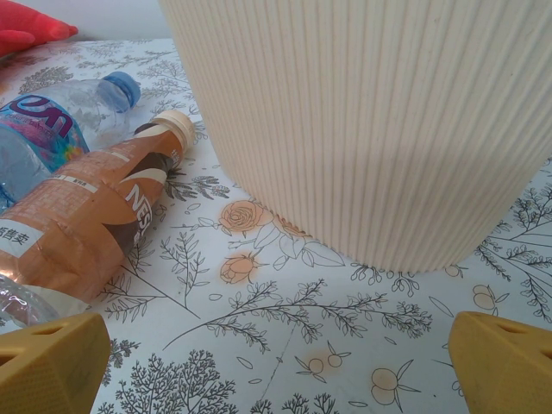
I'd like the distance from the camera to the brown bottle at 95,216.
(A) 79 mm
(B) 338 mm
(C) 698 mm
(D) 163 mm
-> D
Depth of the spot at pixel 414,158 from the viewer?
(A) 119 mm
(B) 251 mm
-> A
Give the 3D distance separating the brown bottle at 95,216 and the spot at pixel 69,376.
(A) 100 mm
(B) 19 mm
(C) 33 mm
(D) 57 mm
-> A
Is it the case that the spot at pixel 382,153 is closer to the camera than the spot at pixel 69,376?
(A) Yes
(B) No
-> B
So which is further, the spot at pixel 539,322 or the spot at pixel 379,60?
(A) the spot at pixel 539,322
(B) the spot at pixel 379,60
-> A
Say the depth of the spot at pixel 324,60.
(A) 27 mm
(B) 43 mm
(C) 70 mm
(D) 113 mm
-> D
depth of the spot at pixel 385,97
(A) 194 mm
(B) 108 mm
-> B
